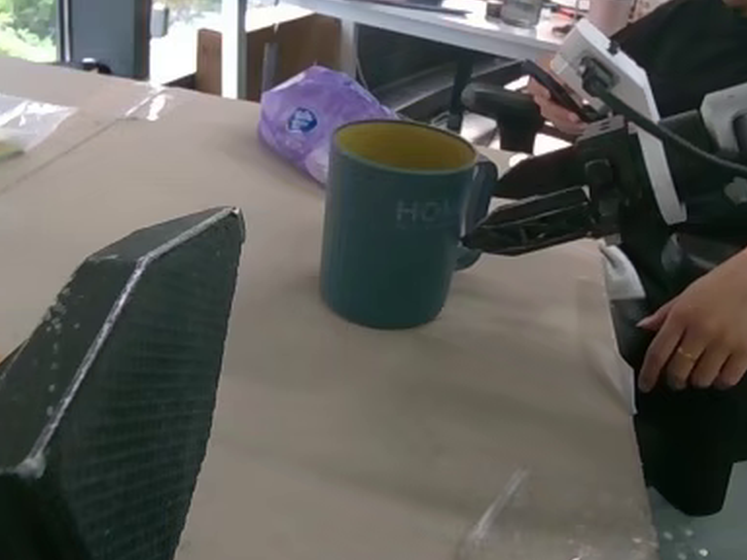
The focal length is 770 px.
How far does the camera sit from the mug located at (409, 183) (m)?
0.363 metres
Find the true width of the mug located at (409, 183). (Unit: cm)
7.0 centimetres
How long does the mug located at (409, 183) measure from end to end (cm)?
10.9 centimetres
